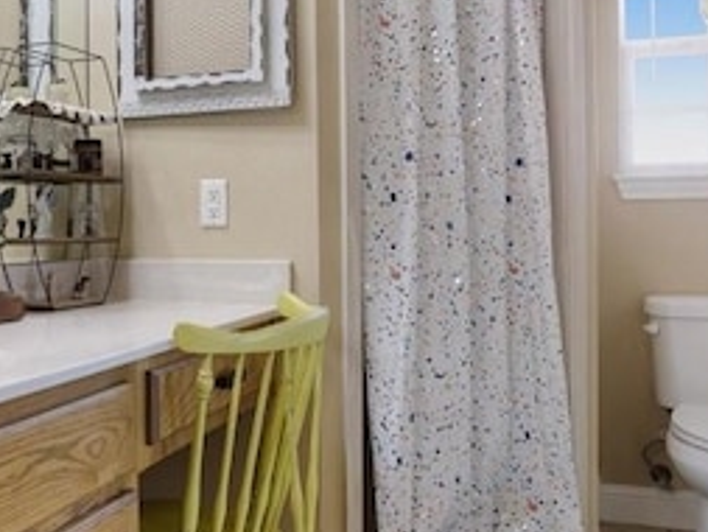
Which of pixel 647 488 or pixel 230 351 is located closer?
pixel 230 351

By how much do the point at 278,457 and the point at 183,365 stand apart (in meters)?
0.24

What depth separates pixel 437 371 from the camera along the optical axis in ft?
7.58

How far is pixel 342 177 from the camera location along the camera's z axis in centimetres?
213

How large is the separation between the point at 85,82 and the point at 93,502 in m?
1.32

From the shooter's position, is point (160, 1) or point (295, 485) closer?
point (295, 485)

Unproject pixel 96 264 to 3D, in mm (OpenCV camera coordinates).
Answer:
(-646, -3, 2139)

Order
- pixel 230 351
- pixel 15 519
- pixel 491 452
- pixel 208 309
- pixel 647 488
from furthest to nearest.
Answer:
pixel 647 488 > pixel 491 452 > pixel 208 309 > pixel 230 351 > pixel 15 519

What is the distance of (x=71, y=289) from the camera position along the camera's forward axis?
205cm

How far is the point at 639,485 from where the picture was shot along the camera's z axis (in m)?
3.22

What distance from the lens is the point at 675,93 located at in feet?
10.4

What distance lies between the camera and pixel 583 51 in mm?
2519

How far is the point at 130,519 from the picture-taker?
1.30 metres

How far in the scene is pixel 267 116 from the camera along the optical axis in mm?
2113

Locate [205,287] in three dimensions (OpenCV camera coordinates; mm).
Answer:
(-369, 51, 2143)

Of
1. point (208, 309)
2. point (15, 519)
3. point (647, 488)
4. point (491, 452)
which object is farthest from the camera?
point (647, 488)

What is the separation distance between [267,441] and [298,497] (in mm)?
141

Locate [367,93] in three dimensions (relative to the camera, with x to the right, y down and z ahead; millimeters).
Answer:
(21, -422, 2221)

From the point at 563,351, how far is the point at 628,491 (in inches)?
37.6

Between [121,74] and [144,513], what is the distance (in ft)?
3.56

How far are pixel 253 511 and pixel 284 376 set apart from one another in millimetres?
300

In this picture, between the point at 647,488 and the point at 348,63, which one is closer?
the point at 348,63

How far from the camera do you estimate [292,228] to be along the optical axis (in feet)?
6.91
